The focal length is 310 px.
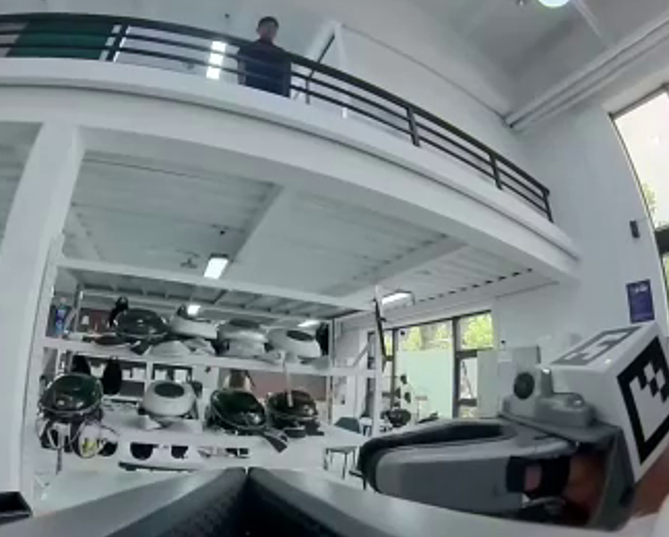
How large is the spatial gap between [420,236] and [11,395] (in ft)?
12.079

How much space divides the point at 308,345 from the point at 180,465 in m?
1.341

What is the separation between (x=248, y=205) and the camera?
2.792 metres

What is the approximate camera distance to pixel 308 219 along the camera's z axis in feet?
10.197

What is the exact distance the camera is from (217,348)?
1684 millimetres

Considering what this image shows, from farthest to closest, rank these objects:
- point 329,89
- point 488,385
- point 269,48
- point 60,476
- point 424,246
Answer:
point 488,385
point 424,246
point 329,89
point 269,48
point 60,476

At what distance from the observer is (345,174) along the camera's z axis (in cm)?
213.8

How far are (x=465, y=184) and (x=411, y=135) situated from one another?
694 millimetres

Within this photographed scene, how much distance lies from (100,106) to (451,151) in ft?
10.140

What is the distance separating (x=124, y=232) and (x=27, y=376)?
8.056 ft

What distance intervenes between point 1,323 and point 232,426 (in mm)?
1331

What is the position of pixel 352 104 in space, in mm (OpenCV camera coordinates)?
(208, -1463, 2756)

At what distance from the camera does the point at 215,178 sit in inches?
93.10

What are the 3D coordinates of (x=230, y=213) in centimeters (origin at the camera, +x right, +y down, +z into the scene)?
(-97.9, -55.0, 289.5)

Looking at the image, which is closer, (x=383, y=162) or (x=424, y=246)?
(x=383, y=162)

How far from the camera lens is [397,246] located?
12.374ft

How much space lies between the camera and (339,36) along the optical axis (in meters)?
3.330

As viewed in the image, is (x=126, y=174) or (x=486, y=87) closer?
(x=126, y=174)

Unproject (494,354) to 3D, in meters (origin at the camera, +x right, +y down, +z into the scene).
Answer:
(2.271, 1.120, 4.281)

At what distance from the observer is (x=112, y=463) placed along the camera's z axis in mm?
1546

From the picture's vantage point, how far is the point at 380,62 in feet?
11.899

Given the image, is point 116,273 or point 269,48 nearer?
point 116,273

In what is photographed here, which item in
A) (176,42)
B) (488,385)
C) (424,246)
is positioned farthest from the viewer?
(488,385)
